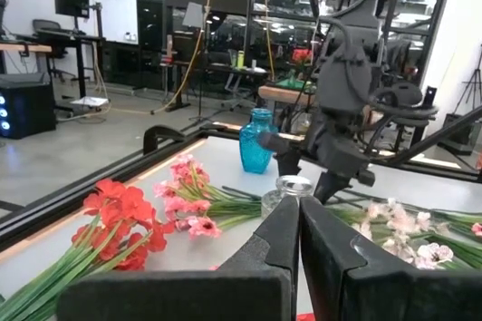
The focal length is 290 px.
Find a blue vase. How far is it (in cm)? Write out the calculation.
Pixel: (261, 160)
Edges: (248, 172), (263, 109)
Apparent span = √((263 - 248)² + (172 - 109)²) = 65 px
Real span ≈ 13.8 cm
Distance from the camera = focal length · real span / apparent span = 290 · 13.8 / 65 = 61.6 cm
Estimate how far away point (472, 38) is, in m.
4.211
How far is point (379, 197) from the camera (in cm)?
59.0
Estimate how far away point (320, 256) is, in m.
0.076
